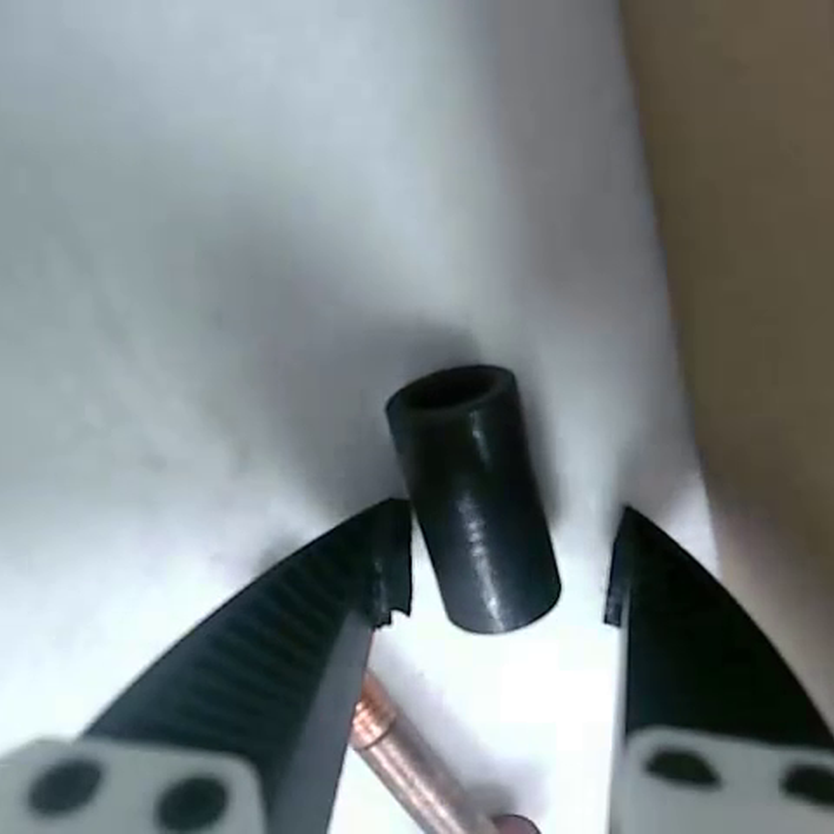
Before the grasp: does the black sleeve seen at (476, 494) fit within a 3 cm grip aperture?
yep

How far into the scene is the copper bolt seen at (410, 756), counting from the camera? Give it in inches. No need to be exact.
roughly 6 in

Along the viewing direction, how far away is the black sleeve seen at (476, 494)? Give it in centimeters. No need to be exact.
roughly 12 cm

